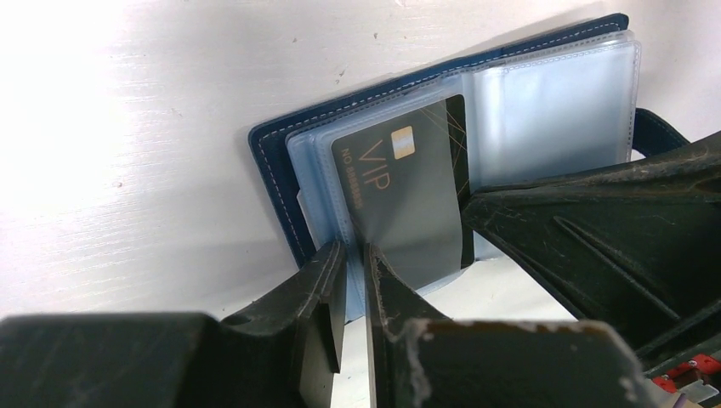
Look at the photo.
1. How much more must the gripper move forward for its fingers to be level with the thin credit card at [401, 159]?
2.1 centimetres
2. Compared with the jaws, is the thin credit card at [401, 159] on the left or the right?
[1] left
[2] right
[2]
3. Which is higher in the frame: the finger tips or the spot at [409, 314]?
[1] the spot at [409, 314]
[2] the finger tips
[2]
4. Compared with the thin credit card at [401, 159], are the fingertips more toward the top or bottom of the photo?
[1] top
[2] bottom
[2]
